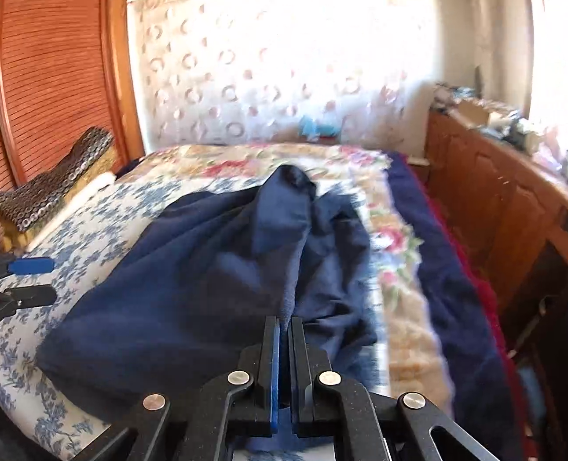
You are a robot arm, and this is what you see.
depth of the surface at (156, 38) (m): 1.7
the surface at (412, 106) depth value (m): 1.9
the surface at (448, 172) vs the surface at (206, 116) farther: surface at (206, 116)
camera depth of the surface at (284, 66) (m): 1.8
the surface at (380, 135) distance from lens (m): 2.0
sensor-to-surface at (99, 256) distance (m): 0.4
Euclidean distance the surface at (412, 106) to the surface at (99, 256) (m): 2.2
